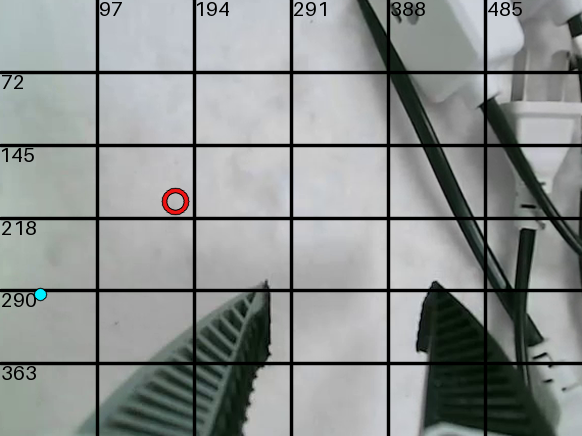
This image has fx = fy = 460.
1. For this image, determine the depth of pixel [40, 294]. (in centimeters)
15 cm.
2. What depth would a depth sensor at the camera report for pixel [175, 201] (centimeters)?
15 cm.
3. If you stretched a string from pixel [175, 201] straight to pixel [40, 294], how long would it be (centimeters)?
6 cm.
